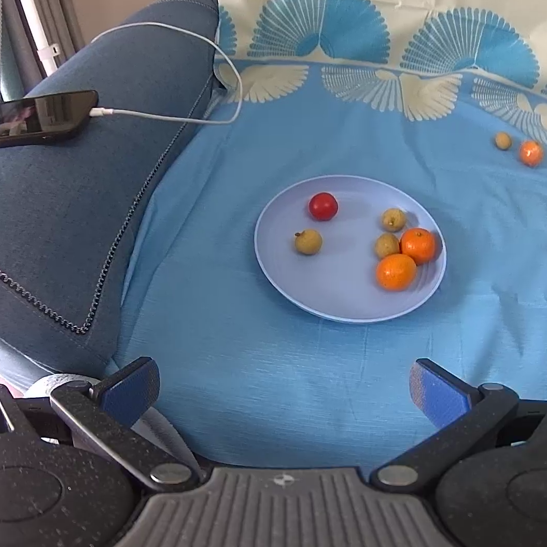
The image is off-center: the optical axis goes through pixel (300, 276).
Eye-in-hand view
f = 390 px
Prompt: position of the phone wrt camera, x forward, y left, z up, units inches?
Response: 11.6, 9.1, 5.6

